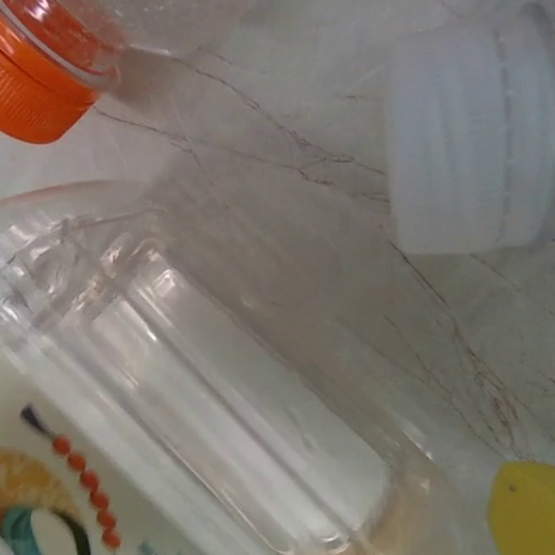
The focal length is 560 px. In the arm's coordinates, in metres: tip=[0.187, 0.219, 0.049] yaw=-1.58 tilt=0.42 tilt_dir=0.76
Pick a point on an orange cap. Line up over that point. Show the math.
Orange cap: pixel (12, 64)
Going straight down, the gripper lands at: (260, 411)
Offset right in the picture ≈ -0.034 m
Offset up in the picture ≈ 0.071 m
Picture right, in the arm's axes = (cos(yaw), sin(yaw)) = (cos(-1.58), sin(-1.58)) = (-0.009, -1.000)
Picture up, in the arm's axes = (-sin(yaw), cos(yaw)) = (1.000, -0.009)
Move = offset right × picture right + offset up × picture up = -0.034 × (-0.009, -1.000) + 0.071 × (1.000, -0.009) = (0.071, 0.033) m
Goal = tip + move = (0.187, 0.219) + (0.071, 0.033) = (0.258, 0.252) m
Length of the move = √(0.071² + 0.033²) = 0.078 m
Already lined up (within 0.02 m)? 0.078 ≥ 0.02, so no
